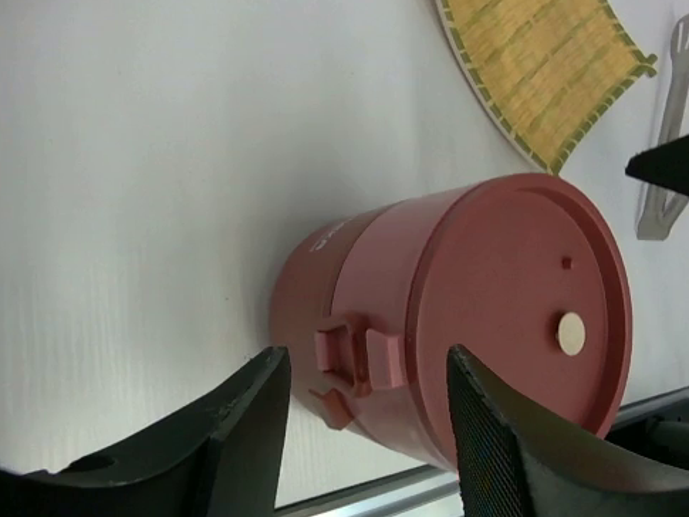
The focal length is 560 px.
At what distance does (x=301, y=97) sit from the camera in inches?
15.04

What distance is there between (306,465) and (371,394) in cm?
14.9

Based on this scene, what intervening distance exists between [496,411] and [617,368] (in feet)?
0.726

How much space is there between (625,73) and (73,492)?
0.626 m

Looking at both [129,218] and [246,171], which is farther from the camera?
[246,171]

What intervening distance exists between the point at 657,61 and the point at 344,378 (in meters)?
0.564

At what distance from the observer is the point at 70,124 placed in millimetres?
309

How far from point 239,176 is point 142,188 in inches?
2.34

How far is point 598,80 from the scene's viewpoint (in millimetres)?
540

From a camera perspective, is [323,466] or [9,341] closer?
[9,341]

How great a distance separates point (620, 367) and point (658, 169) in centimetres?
12.9

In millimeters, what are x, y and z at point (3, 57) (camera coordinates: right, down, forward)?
(-176, -103, 295)

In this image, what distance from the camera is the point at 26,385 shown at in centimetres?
28.9

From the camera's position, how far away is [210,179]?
1.136 ft

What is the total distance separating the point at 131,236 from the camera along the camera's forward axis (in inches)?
12.62

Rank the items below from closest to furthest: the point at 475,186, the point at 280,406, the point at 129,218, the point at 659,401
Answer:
the point at 280,406 → the point at 475,186 → the point at 129,218 → the point at 659,401

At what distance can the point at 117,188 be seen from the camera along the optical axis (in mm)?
318

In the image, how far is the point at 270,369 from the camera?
0.123m

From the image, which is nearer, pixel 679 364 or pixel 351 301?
pixel 351 301

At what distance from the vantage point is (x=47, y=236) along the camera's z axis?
0.299 meters

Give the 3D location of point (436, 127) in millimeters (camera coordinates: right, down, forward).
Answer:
(73, -103, 441)

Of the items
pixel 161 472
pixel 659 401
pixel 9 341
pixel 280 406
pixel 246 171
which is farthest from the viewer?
pixel 659 401

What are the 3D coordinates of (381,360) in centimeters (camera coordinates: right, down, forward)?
(1.5, 4.0, 21.8)
